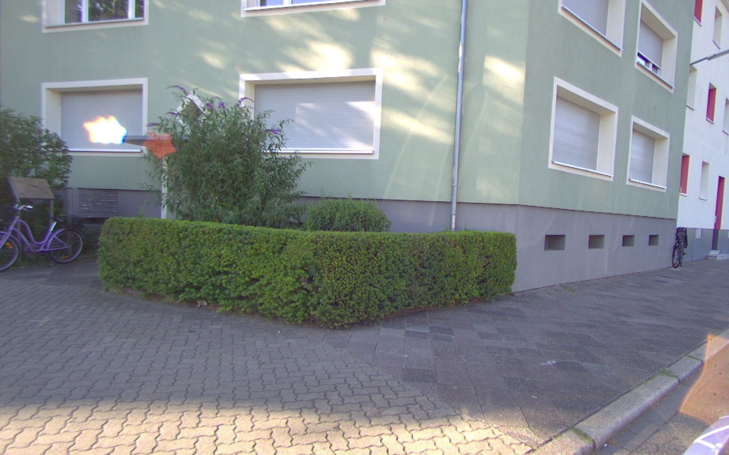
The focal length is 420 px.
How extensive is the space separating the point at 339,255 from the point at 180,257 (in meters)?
2.12

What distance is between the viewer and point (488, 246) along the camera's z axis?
6698mm

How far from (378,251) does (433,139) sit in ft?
11.5

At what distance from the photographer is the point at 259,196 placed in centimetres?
622

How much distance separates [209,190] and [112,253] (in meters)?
1.52

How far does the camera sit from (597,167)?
9.60 m

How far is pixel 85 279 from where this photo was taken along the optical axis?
664cm

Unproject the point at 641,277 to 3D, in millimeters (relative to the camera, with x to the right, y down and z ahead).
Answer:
(6948, 1212, 10401)

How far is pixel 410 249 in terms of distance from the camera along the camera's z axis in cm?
554

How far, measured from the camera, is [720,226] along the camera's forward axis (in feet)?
61.6

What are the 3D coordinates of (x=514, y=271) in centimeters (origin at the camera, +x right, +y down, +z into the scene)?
(264, 75, 732)

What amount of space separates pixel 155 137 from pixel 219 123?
1260 mm

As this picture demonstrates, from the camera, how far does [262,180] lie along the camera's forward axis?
6830 mm

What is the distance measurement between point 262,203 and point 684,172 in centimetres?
1395

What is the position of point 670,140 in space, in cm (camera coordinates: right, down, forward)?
(922, -253, 1251)

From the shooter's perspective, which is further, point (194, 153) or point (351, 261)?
point (194, 153)

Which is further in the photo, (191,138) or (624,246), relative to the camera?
(624,246)

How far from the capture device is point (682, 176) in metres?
13.4

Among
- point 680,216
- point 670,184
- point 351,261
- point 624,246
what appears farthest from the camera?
point 680,216

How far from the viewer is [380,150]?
825 cm

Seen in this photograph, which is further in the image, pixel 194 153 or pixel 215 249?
pixel 194 153

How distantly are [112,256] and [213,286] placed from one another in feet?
5.42

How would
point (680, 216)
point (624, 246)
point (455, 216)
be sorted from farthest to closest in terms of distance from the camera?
1. point (680, 216)
2. point (624, 246)
3. point (455, 216)
